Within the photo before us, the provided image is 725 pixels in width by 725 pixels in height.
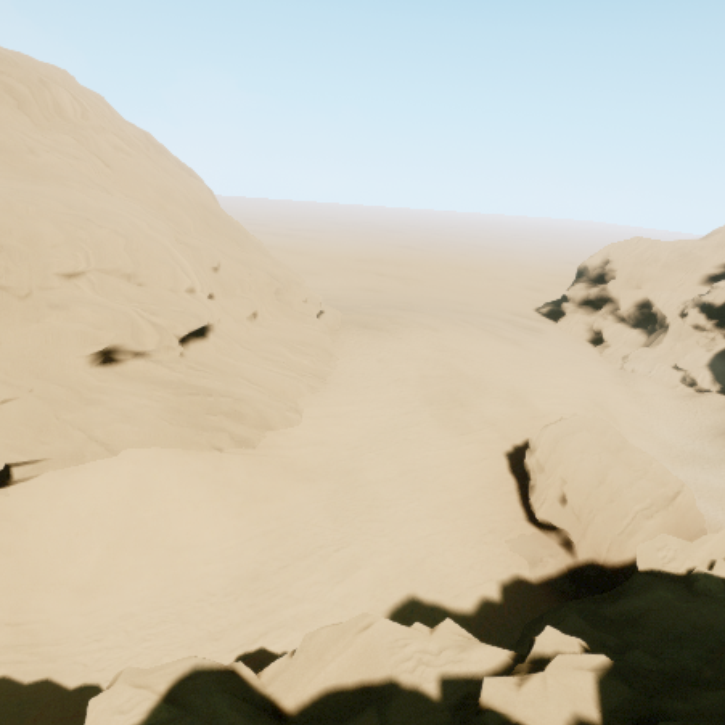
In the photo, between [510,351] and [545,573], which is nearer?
[545,573]

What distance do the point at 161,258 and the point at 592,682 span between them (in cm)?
2711

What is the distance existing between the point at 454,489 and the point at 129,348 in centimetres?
1848

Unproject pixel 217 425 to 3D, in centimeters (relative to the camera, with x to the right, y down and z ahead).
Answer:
(-721, 307, 2743)

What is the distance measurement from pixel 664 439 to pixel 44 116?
162 ft

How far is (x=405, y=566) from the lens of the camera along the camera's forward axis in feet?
81.2

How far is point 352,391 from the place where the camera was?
35.8 m

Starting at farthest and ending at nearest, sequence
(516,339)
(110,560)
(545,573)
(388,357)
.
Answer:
(516,339) → (388,357) → (545,573) → (110,560)

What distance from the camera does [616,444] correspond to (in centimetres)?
2959

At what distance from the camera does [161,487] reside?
2430 cm

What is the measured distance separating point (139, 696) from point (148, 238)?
24.2 meters

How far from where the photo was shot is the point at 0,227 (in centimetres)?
2236

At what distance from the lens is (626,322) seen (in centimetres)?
7091

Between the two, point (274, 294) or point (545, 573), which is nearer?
point (545, 573)

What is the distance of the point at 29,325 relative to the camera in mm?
23132

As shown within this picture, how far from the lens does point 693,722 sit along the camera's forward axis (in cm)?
650

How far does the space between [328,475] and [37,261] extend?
55.5ft

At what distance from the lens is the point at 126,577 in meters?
22.1

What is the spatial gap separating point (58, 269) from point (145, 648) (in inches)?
624

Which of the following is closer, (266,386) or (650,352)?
(266,386)

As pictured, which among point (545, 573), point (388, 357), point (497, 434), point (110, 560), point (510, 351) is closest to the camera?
point (110, 560)

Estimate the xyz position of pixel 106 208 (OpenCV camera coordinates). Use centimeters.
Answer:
(-1291, -799, 2703)

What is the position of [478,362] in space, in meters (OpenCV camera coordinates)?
(10.31, -0.10, 44.54)
